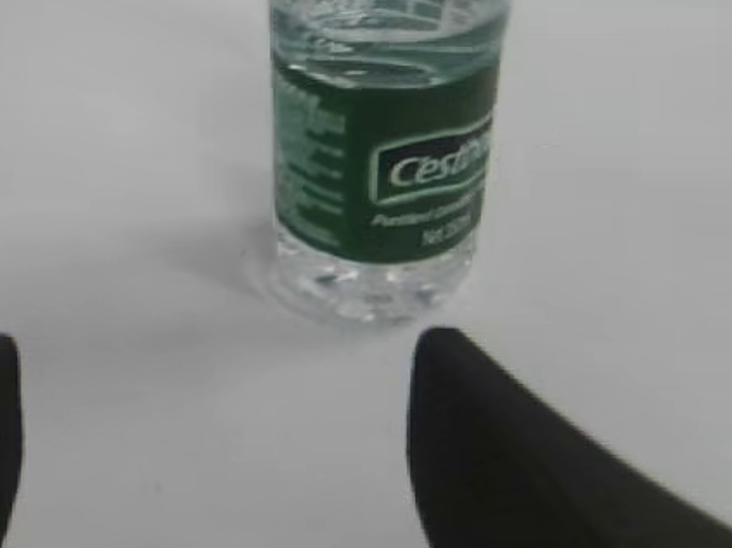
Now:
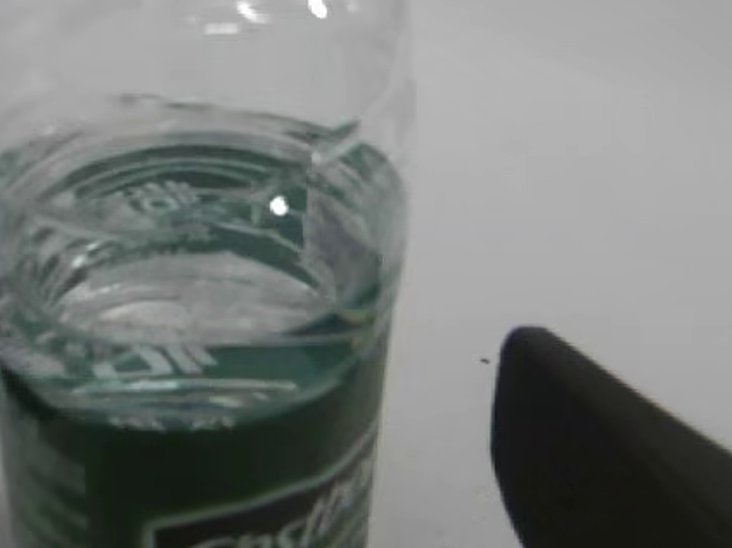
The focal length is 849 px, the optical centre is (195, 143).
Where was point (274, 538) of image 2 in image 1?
[439, 162]
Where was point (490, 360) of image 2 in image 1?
[560, 145]
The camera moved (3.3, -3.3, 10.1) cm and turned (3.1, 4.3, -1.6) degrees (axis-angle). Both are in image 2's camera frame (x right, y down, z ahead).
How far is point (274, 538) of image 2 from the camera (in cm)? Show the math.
Match in image 1: (439, 162)
Lens distortion: small
With the camera's turn undone = (439, 162) rotated by (-3.1, -4.3, 1.6) degrees = (371, 213)
Shift in y = 213 - 538 = -325 px
Pixels from centre = 213 - 143 = 70 px
Depth = (focal length * move down - pixels from centre * move ahead) / shift = (849 * (-3.3) - 70 * 10.1) / (-325) = (-2801.7 - 707) / (-325) = -3508.7 / (-325) = 10.8 cm
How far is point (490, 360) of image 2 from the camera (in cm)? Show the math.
Match in image 1: (560, 145)
Lens distortion: small
With the camera's turn undone = (560, 145) rotated by (-3.1, -4.3, 1.6) degrees = (487, 199)
Shift in y = 199 - 360 = -161 px
Pixels from centre = 199 - 143 = 56 px
Depth = (focal length * move down - pixels from centre * move ahead) / shift = (849 * (-3.3) - 56 * 10.1) / (-161) = (-2801.7 - 565.6) / (-161) = -3367.3 / (-161) = 20.9 cm
